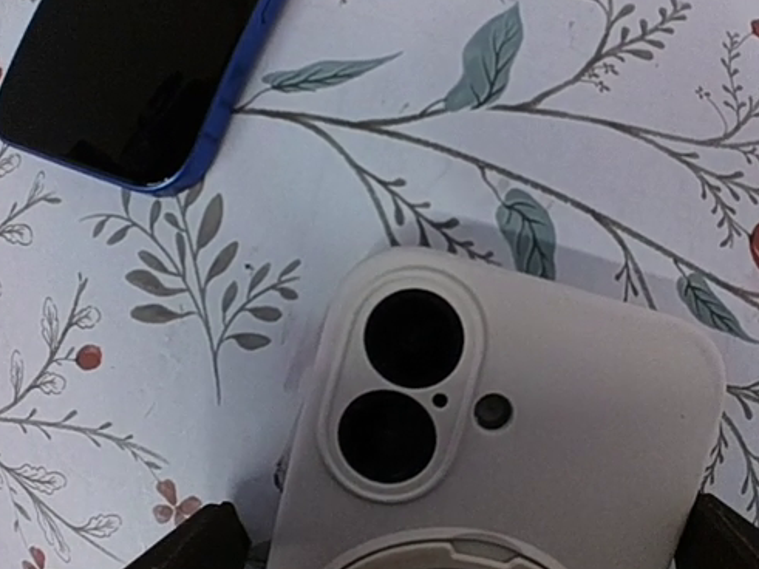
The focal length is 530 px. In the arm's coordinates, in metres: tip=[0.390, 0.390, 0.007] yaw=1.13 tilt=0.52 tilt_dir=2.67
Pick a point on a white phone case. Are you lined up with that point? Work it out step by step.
White phone case: at (535, 532)
Where the gripper would land: (457, 538)
Error right in the image ≈ 0.013 m
Error up in the image ≈ 0.005 m
Image right, in the arm's axes = (cos(yaw), sin(yaw)) = (cos(1.13), sin(1.13)) = (0.427, 0.904)
Image up, in the arm's axes = (-sin(yaw), cos(yaw)) = (-0.904, 0.427)
Move = error right · image right + error up · image up = 0.013 · (0.427, 0.904) + 0.005 · (-0.904, 0.427) = (0.001, 0.014) m
Goal = tip + move = (0.390, 0.390) + (0.001, 0.014) = (0.391, 0.404) m
Length of the move = √(0.001² + 0.014²) = 0.014 m
Lined up (within 0.02 m)? 0.014 < 0.02, so yes
